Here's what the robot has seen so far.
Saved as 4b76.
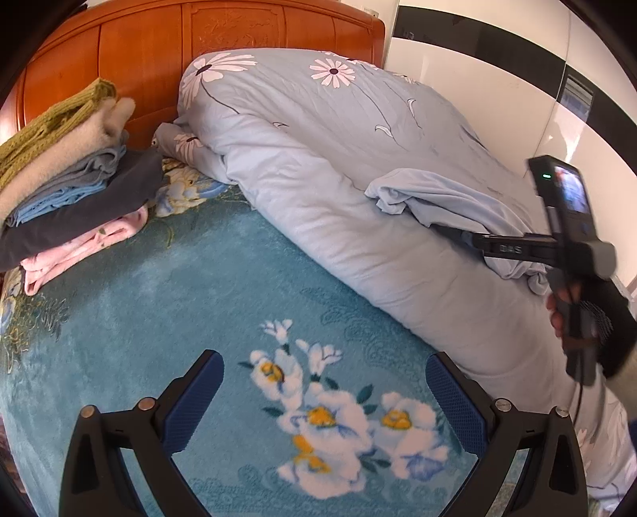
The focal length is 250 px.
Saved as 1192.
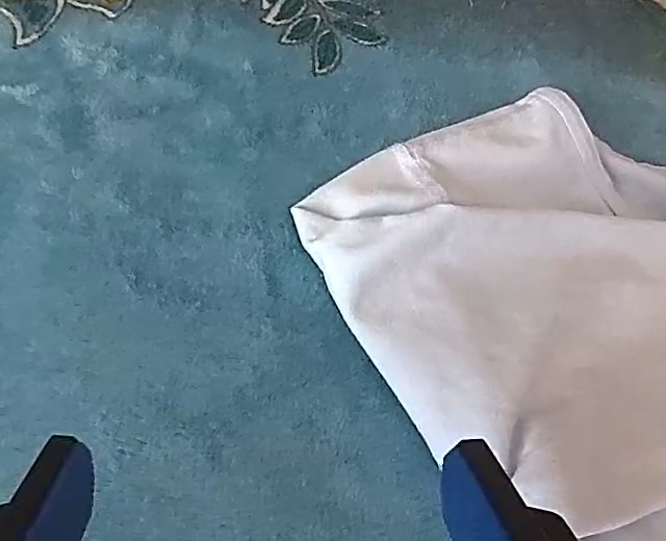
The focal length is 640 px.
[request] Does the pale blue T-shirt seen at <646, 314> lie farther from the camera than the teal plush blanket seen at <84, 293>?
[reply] Yes.
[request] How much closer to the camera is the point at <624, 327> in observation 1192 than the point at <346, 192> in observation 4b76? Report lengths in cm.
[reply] 10.7 centimeters.
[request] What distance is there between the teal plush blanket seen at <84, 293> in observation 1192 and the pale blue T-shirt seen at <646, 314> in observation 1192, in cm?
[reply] Roughly 20.7 centimeters.
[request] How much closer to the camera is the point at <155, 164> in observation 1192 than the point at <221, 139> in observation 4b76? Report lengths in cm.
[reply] 15.6 centimeters.
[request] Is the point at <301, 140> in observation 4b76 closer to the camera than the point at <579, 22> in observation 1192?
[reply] No.
